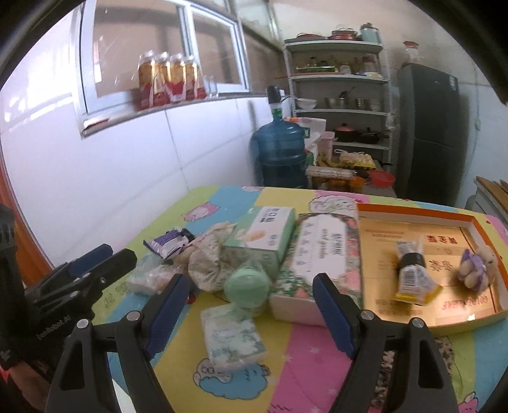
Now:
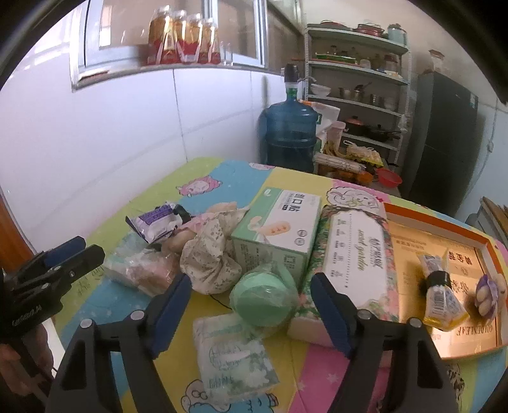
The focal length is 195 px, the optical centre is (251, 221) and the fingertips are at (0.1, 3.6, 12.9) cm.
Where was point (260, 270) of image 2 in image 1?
[243, 265]
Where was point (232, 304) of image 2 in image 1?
[226, 294]
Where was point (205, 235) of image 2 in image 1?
[204, 246]
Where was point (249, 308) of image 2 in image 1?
[236, 294]
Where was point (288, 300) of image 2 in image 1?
[264, 284]
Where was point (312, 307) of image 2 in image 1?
[282, 287]
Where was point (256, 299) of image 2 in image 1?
[240, 286]
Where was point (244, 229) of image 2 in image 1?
[232, 239]
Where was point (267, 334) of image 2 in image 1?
[255, 313]
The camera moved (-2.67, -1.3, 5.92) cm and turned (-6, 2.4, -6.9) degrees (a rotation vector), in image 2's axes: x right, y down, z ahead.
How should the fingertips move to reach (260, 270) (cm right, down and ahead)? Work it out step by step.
Same point in image 1: (243, 265)
Lens distortion: small
With the camera's turn undone = (243, 265) rotated by (6, -2.4, 6.9) degrees = (231, 242)
Shift in x = 231 - 260 = -29 px
Pixels from centre = 231 - 251 = -20 px
Depth = (focal length × move right - pixels from centre × move ahead) / shift = (195 × (-2.67) - (-20) × 5.92) / (-29) = (-520.65 - (-118.4)) / (-29) = -402.25 / (-29) = 13.9 cm
Right of the camera = (x - centre x) × depth / focal length = (260 - 251) × 13.9 / 195 = 0.6 cm
Down from the camera = (y - centre y) × depth / focal length = (270 - 221) × 13.9 / 195 = 3.5 cm
From the fingertips = (right, down, depth) - fingertips = (0.6, 3.5, 13.9) - (0.1, 3.6, 12.9) = (0.5, -0.1, 1.0) cm
Would the fingertips close on that exact spot? maybe
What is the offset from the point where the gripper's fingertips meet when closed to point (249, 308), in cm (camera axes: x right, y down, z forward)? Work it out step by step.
Same point in image 1: (236, 294)
Lens distortion: small
With the camera's turn undone = (236, 294) rotated by (6, -2.4, 6.9) degrees = (221, 269)
Shift in y = 269 - 308 = -39 px
Pixels from centre = 269 - 221 = 48 px
Depth = (focal length × move down - pixels from centre × move ahead) / shift = (195 × (-1.3) - 48 × 5.92) / (-39) = (-253.5 - 284.16) / (-39) = -537.66 / (-39) = 13.8 cm
Right of the camera ≈ -0.2 cm
Down from the camera ≈ 6.6 cm
From the fingertips = (right, down, depth) - fingertips = (-0.2, 6.6, 13.8) - (0.1, 3.6, 12.9) = (-0.3, 3.0, 0.9) cm
Would the fingertips close on that exact spot? no
